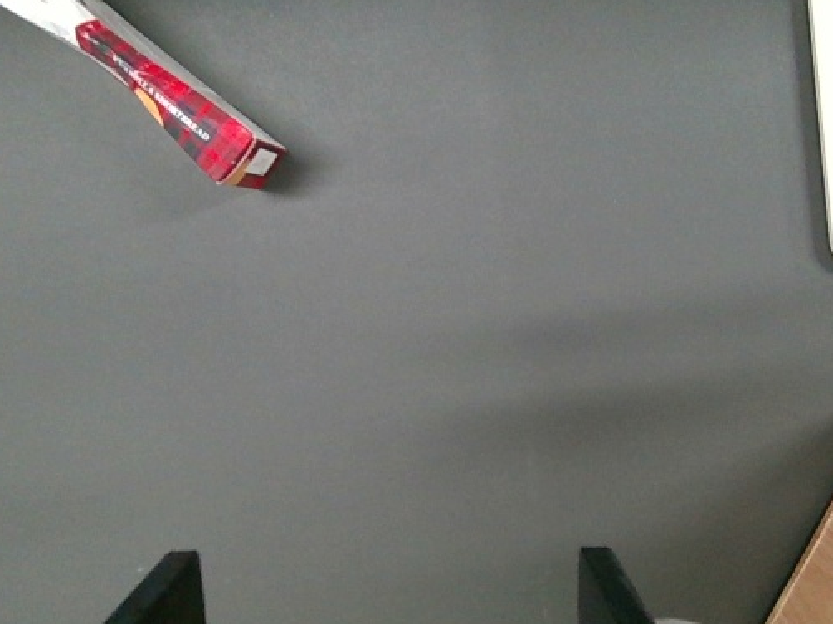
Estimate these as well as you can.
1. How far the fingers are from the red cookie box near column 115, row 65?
38.7 cm.
